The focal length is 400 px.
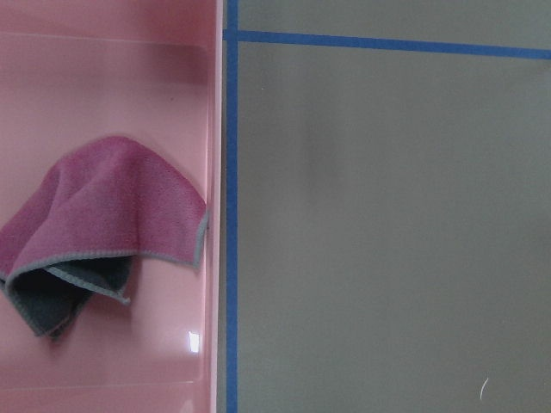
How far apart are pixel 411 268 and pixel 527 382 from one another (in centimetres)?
16.7

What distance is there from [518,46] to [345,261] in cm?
28.3

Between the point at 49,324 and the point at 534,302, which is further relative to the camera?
the point at 534,302

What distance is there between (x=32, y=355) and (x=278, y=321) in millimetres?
211

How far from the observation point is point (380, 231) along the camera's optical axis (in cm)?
38.0

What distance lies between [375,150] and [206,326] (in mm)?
226

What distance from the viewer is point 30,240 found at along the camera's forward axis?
0.288 meters

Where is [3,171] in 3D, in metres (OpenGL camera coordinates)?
(-0.231, 0.028, -0.336)

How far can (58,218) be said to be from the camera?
0.950 ft

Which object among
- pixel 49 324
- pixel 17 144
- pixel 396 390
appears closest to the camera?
pixel 49 324

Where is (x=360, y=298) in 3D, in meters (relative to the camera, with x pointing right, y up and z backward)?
(0.079, -0.088, -0.375)

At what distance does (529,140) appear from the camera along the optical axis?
40.3 centimetres

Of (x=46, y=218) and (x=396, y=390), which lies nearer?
(x=46, y=218)

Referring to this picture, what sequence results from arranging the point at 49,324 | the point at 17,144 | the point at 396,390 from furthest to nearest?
the point at 396,390 > the point at 17,144 > the point at 49,324

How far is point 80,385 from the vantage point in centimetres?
33.9

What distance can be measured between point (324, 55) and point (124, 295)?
28.4 centimetres

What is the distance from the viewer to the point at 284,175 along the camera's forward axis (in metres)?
0.369

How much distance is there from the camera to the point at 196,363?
35.2 cm

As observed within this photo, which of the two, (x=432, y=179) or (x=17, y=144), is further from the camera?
(x=432, y=179)

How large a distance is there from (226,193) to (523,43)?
0.339 m

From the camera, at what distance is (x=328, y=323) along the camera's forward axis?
370 millimetres

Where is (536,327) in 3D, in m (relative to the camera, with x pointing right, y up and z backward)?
(0.261, -0.123, -0.398)

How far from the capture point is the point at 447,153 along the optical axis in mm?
391
